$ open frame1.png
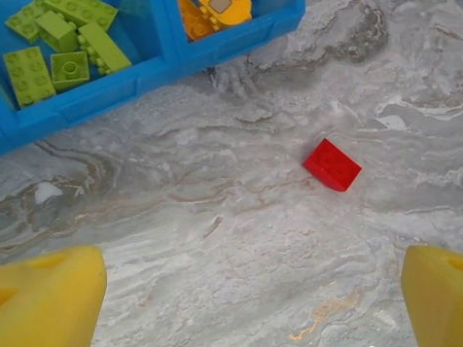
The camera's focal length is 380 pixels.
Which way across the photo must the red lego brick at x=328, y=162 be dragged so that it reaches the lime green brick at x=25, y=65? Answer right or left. Left.
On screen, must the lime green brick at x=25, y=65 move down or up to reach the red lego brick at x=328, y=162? Down.
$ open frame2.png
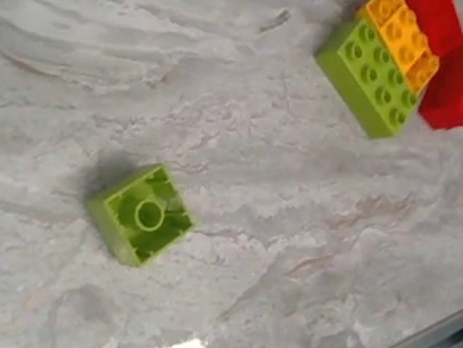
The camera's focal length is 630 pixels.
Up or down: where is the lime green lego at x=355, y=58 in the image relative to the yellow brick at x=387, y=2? Down.
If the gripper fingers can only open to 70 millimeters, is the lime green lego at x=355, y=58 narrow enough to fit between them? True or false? True.
